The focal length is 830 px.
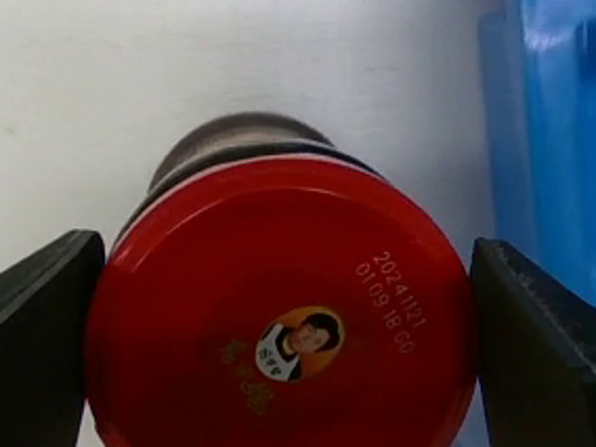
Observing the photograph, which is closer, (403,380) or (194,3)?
(403,380)

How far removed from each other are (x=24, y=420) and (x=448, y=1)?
0.703 ft

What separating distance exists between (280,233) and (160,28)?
0.175m

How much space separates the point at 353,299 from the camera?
132mm

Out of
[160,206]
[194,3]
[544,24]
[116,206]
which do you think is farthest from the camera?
[116,206]

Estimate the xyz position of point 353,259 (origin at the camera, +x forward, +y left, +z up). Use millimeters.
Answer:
(131, -9, -5)

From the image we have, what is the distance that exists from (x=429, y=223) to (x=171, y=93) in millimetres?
175

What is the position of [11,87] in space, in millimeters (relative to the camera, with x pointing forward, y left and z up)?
(289, 101, 48)

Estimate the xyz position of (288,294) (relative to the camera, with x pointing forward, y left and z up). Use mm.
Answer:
(131, 1, -11)

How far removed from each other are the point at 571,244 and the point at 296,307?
0.273 feet

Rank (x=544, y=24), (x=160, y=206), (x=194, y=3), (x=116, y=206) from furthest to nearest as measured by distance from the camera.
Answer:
(x=116, y=206)
(x=194, y=3)
(x=544, y=24)
(x=160, y=206)

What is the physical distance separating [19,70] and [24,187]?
1.67 inches

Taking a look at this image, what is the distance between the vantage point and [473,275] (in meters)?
0.147

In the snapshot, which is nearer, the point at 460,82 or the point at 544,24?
the point at 544,24

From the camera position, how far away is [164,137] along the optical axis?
29.3cm

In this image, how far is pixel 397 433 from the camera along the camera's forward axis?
137 mm

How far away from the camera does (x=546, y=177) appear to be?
182 mm

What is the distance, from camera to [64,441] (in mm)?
131

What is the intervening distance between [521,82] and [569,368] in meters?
0.104

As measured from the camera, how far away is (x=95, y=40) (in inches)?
11.20

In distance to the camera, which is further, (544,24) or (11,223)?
(11,223)

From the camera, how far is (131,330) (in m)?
0.131

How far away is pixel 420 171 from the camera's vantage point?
29.5 centimetres
